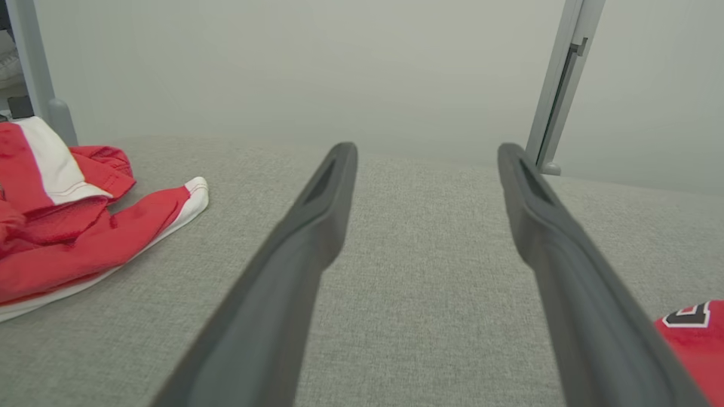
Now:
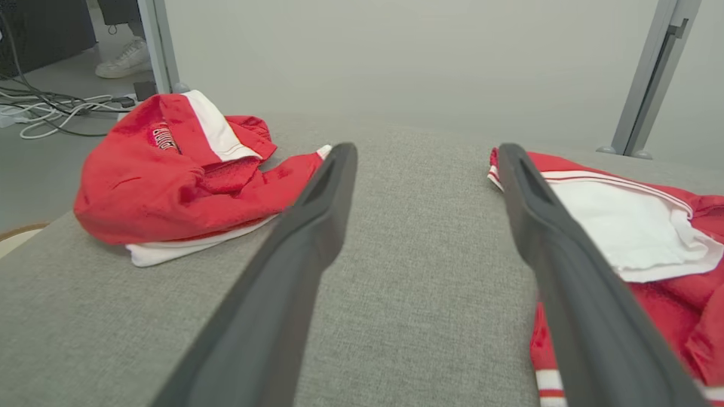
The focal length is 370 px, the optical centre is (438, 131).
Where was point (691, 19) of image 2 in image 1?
[591, 37]
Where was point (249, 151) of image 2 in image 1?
[94, 190]
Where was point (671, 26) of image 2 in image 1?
[573, 44]
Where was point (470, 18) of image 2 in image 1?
[381, 34]
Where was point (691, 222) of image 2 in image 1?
hidden
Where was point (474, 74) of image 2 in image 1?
[388, 91]
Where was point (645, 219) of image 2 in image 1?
hidden
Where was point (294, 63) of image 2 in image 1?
[190, 78]
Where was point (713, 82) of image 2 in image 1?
[613, 98]
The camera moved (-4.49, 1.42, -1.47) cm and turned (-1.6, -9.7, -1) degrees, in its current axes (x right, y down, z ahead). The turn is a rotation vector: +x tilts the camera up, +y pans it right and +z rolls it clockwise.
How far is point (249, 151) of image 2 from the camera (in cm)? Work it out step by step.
Match in image 1: (94, 190)
Lens distortion: too large to triangulate
Depth by eye: about 32.5 cm
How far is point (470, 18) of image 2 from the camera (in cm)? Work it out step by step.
Match in image 1: (381, 34)
Lens distortion: small
With the camera's turn undone = (381, 34) rotated by (1.6, 9.7, 1) degrees = (446, 24)
Shift in x = 446 - 470 = -24 px
Pixels from centre = 446 - 438 = 8 px
Depth = (focal length * move right - pixels from centre * move ahead) / shift = (370 * (-4.49) - 8 * (-1.47)) / (-24) = (-1661.3 - (-11.76)) / (-24) = -1649.54 / (-24) = 68.7 cm
